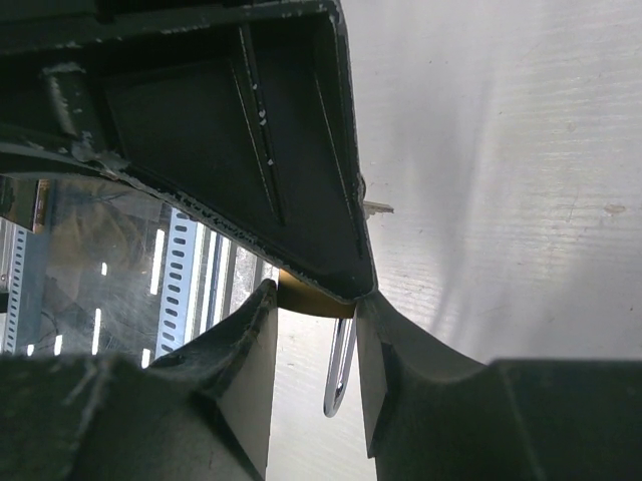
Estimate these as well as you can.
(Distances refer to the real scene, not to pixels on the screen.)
Point column 395, row 22 and point column 203, row 90: distance? Tell me briefly.
Answer:
~174mm
For this image, determine the depth of point column 421, row 432. Tell me briefly.
Answer:
Roughly 59mm from the viewpoint.
How far is point column 395, row 22 from me, looking through this camera? Tell me briefly.
Answer:
228mm from the camera.
Please compare point column 203, row 90 and point column 245, row 256 and say which is nearer to the camera. Answer in a sentence.
Answer:
Point column 203, row 90 is in front.
Tell me how far it is between point column 25, row 89 and point column 245, row 256. Tell me briefly.
Answer:
Close to 216mm.
At what distance from the camera does point column 371, row 449 appear? Tell me briefly.
Answer:
Somewhere near 111mm.
What's the distance to point column 25, row 89 from the camera position? Tell me briefly.
Answer:
84mm, roughly.
